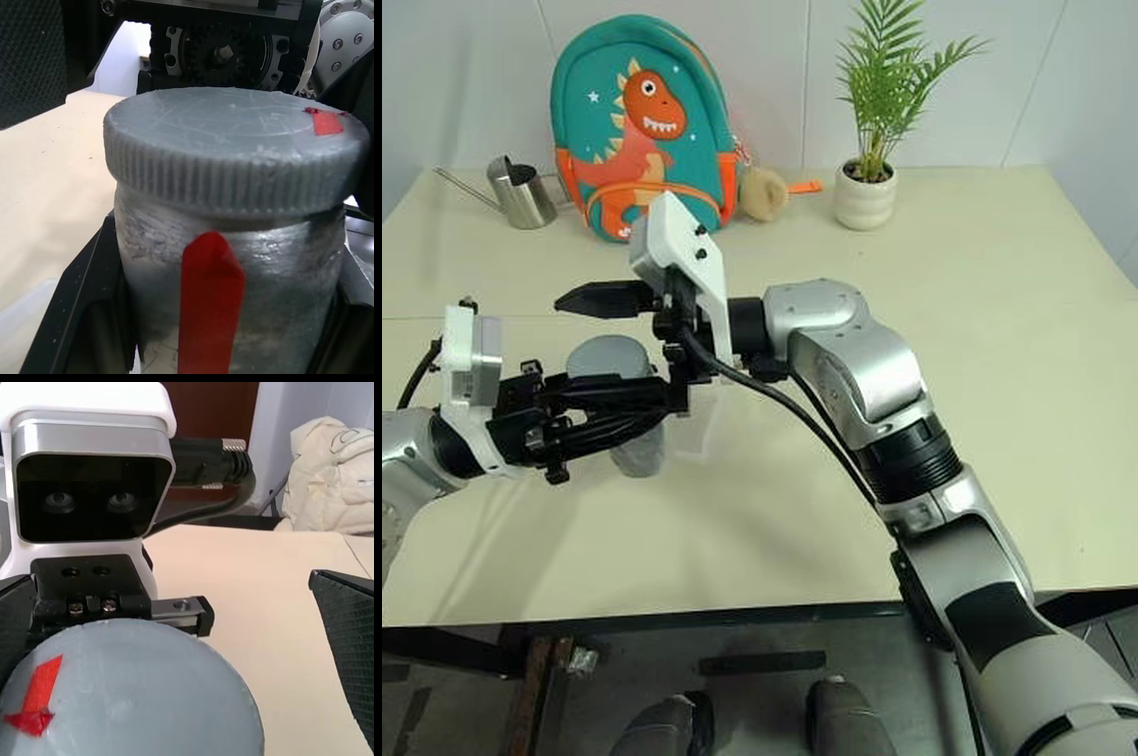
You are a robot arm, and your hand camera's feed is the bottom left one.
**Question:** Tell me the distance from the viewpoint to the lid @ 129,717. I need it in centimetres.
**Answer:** Roughly 7.3 cm.

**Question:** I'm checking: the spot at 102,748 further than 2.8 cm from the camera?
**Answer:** Yes.

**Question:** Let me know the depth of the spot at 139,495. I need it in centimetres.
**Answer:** Around 12.3 cm.

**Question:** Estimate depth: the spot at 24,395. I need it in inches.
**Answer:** That's 4.0 in.

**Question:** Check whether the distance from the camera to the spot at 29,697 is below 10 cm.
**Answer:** Yes.

